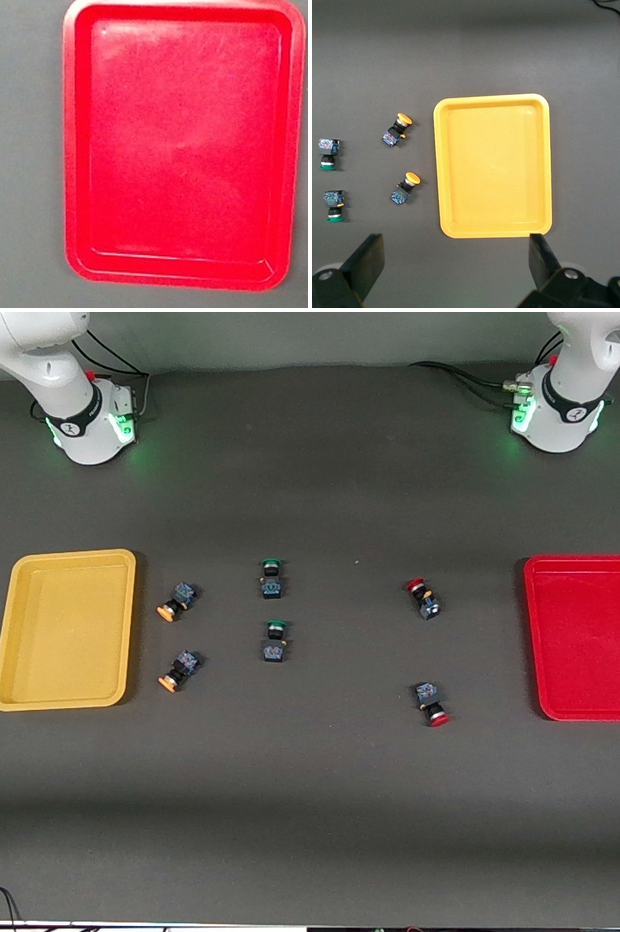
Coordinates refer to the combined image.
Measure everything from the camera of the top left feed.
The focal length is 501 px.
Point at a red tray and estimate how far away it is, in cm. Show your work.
Pixel: (182, 138)
Edge pixels: (65, 140), (298, 144)
Size in the image = √((298 − 65)² + (144 − 140)²) = 233 px
Actual size ≈ 26.7 cm
Distance from the camera = focal length × actual size ÷ size in the image = 501 × 26.7 ÷ 233 = 57.4 cm
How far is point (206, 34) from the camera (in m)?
0.565
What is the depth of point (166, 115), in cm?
58.5
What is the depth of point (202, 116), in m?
0.582
